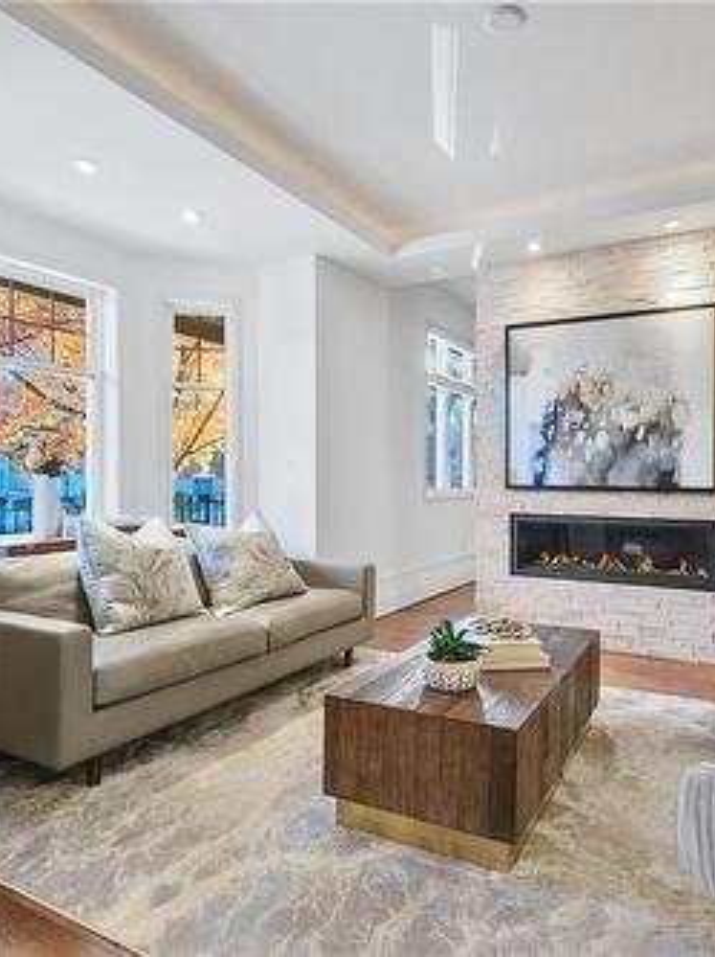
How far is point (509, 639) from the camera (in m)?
2.479
